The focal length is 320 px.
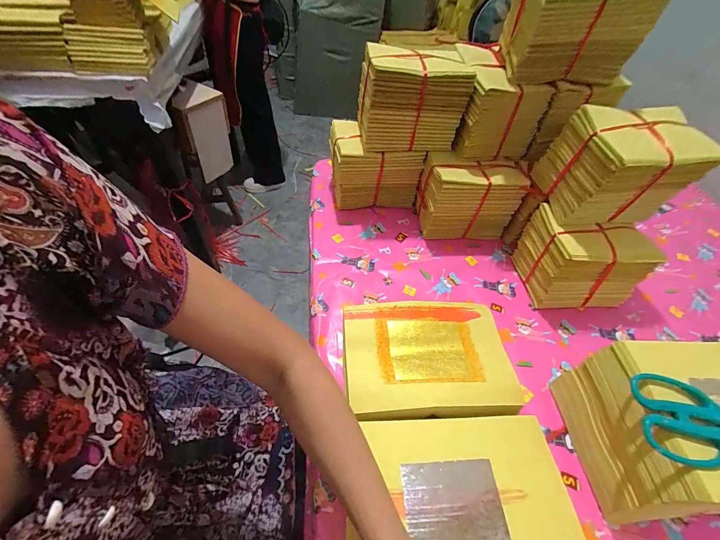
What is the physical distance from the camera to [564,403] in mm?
447

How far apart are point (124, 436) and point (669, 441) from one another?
0.48 m

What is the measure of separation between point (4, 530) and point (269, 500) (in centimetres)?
44.7

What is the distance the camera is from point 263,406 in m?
0.60

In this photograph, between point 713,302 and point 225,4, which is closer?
point 713,302

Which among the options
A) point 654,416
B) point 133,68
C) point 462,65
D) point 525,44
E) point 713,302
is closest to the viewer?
point 654,416

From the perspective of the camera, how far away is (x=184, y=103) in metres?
1.16

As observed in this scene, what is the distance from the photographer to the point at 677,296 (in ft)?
1.96

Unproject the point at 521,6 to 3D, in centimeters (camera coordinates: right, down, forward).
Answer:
(22.6, -36.7, 45.0)

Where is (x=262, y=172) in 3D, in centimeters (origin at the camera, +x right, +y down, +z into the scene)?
(-56.2, -56.5, 186.1)

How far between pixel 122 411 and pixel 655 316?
0.77 m

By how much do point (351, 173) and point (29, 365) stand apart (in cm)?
51.6

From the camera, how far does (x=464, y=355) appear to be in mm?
455

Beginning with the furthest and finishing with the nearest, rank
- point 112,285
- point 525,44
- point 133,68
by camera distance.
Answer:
point 133,68 > point 525,44 > point 112,285

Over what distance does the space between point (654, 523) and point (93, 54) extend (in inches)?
52.66

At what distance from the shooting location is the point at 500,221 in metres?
0.62

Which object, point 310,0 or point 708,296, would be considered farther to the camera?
point 310,0

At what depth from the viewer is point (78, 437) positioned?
195 millimetres

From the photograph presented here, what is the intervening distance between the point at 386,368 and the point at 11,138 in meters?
0.39

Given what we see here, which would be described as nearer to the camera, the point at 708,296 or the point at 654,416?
the point at 654,416

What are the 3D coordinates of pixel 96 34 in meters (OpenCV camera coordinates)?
(-0.621, -0.555, 0.761)

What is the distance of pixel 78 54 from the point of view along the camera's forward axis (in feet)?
2.52

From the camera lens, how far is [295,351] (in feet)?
0.98
